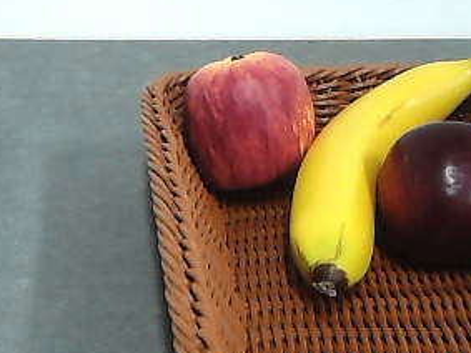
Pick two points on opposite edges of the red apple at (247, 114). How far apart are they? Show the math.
True size ~ 6.8 cm
Opposite edges: (235, 56), (263, 185)
Apparent size = sqrt((263 - 235)**2 + (185 - 56)**2) = 132 px
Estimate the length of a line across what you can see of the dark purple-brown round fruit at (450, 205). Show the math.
True size ~ 6.8 cm
Opposite edges: (450, 120), (450, 267)
Apparent size = 267 - 120 = 147 px
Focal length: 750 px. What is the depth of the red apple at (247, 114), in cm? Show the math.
Distance from the camera = focal length * true size / apparent size = 750 * 6.8 / 132 = 38.6 cm
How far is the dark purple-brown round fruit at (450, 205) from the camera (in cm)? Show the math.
Distance from the camera = focal length * true size / apparent size = 750 * 6.8 / 147 = 34.7 cm
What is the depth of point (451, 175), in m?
0.33
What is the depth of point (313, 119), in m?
0.41
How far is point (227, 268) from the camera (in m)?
0.36
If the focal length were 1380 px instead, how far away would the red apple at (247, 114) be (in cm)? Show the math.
Distance from the camera = focal length * true size / apparent size = 1380 * 6.8 / 132 = 71.1 cm
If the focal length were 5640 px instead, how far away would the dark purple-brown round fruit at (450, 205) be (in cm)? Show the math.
Distance from the camera = focal length * true size / apparent size = 5640 * 6.8 / 147 = 260.9 cm
